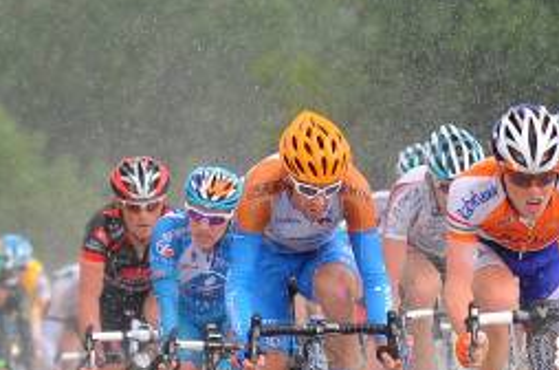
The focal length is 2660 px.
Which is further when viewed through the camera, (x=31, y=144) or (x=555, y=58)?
(x=31, y=144)

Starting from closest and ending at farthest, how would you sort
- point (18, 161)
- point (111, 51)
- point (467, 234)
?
point (467, 234) → point (18, 161) → point (111, 51)

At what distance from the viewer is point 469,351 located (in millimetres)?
9511

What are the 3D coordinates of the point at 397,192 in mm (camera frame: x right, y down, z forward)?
(600, 39, 13542)

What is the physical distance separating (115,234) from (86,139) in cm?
6450

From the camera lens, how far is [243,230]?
10917 millimetres

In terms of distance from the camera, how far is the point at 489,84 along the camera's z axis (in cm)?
3073

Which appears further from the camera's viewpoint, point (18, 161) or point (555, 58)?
point (18, 161)

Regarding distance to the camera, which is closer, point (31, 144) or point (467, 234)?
point (467, 234)

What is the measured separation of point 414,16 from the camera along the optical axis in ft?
105

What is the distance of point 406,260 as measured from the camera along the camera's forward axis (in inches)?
541

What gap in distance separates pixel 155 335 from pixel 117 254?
35.3 inches

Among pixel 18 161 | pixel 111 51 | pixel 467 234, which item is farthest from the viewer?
pixel 111 51

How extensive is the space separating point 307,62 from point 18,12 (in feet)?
134

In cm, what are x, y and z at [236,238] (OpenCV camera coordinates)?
(-18, 22, 1096)

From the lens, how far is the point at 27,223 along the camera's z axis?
5807cm

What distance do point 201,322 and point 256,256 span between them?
87.8 inches

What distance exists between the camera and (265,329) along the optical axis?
10423mm

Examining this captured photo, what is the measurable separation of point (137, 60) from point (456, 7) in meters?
48.4

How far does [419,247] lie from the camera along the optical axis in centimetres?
1363

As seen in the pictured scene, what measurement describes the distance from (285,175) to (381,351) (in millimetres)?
892

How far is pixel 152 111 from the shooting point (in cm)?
7924

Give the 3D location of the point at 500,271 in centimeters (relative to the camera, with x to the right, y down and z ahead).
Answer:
(92, 36, 1097)
